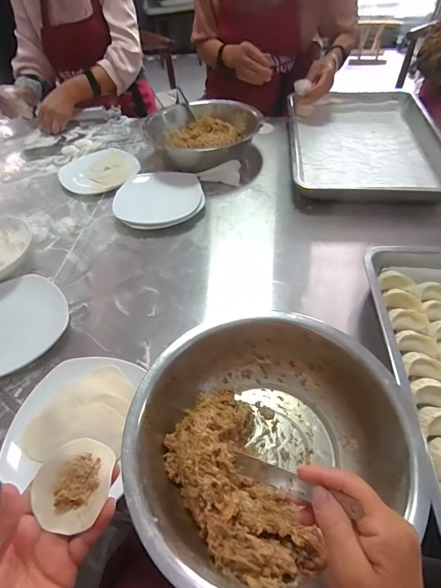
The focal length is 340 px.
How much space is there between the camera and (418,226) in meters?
0.655

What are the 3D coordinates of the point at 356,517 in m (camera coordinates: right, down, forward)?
(0.094, 0.155, 0.234)

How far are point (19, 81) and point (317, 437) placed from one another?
1233 mm

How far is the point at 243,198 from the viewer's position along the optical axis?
72.6cm

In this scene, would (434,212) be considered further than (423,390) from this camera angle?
Yes

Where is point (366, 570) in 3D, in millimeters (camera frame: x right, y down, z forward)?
(90, 171, 208)

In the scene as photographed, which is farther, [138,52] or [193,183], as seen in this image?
[138,52]

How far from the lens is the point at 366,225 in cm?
68.1

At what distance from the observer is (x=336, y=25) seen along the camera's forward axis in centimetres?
92.3

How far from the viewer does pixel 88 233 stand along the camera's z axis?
2.235 feet

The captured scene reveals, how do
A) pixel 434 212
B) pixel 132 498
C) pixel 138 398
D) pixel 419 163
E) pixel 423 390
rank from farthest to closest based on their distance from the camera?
pixel 419 163, pixel 434 212, pixel 423 390, pixel 138 398, pixel 132 498

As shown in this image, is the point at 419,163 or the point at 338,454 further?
the point at 419,163

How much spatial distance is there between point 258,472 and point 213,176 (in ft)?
2.048

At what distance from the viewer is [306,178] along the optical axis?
755 mm

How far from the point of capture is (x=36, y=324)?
51.5 centimetres

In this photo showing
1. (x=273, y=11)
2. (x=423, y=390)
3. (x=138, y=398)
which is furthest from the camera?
(x=273, y=11)

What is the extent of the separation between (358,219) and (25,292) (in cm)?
63.4

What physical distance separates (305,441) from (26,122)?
1116 mm

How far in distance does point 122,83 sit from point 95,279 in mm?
698

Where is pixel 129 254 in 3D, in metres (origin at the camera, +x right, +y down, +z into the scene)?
(-0.172, -0.075, 0.639)

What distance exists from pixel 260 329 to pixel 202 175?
0.466 meters

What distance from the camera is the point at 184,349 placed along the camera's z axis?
0.405 meters

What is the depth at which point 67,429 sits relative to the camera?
1.276ft
